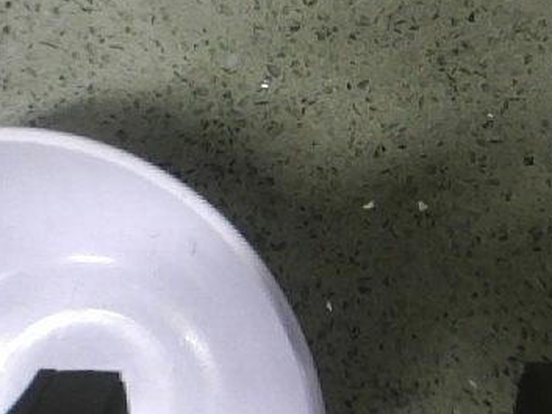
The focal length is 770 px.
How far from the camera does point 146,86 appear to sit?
216 mm

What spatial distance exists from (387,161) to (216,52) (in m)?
0.056

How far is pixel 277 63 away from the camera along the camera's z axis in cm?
21.2

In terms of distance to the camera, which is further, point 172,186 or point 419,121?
point 419,121

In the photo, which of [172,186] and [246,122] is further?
[246,122]

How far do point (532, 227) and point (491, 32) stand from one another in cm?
5.4

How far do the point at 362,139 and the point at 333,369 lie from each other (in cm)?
6.2

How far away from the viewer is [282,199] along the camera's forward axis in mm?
209

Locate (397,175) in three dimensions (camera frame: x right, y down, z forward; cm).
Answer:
(3.3, -0.8, 20.6)

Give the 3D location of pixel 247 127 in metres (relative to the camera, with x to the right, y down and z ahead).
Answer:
(-0.008, -0.022, 0.211)

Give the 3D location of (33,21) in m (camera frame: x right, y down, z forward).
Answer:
(-0.068, -0.052, 0.223)

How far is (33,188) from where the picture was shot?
17.7 centimetres

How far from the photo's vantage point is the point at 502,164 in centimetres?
20.3

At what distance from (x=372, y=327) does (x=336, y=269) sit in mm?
18

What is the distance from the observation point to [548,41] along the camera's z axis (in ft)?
0.672

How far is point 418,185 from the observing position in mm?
205

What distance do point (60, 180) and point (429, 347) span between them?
4.01 inches

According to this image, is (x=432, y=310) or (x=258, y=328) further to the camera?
(x=432, y=310)

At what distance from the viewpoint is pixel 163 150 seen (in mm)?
213

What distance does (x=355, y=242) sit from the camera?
206 millimetres
